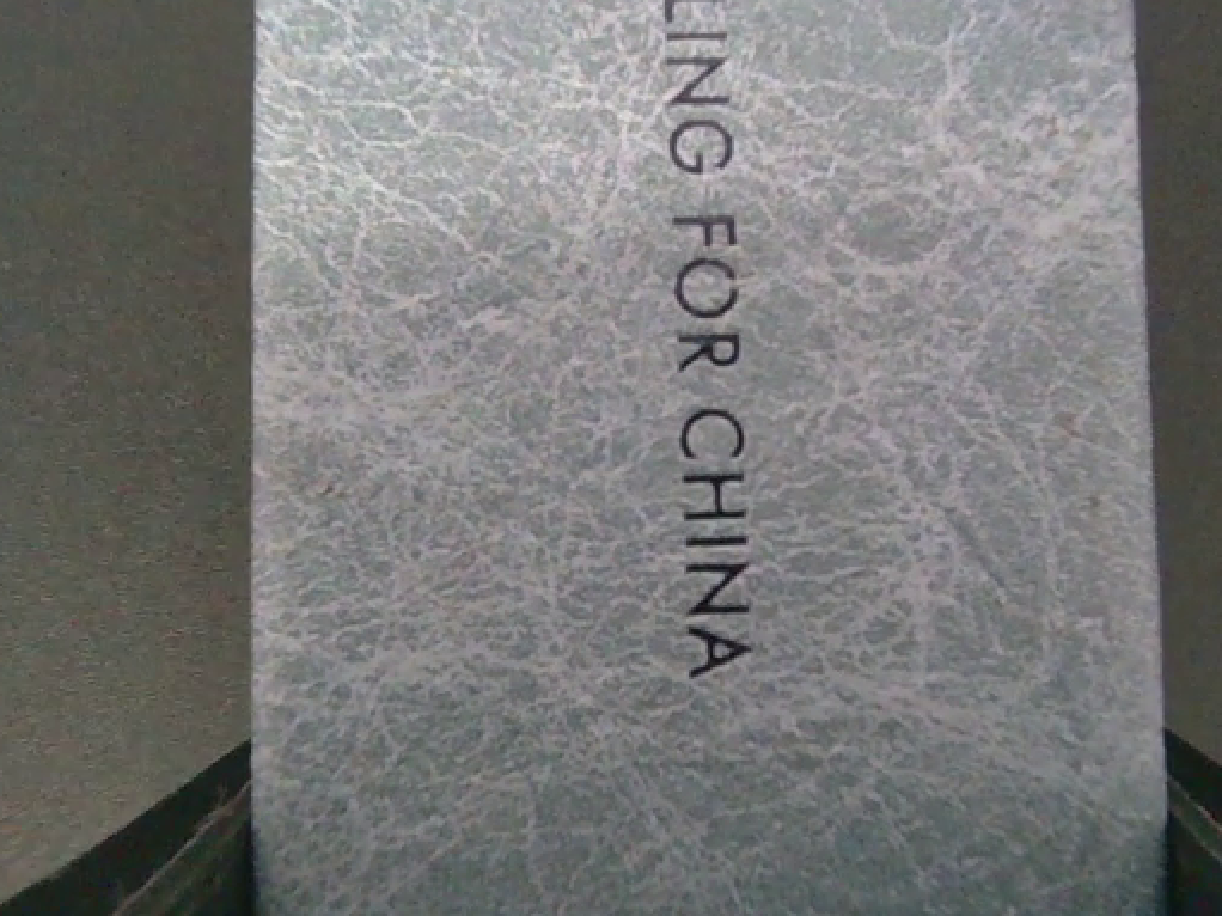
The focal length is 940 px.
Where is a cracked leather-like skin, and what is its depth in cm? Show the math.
Location: (912, 790)
Edges: (257, 408), (1146, 408)
Apparent span = 1146 - 257 = 889 px
Actual span ≈ 6.4 cm
Distance = focal length * actual span / apparent span = 940 * 6.4 / 889 = 6.8 cm
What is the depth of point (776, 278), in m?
0.066
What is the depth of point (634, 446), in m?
0.066
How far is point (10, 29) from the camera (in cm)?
10.2
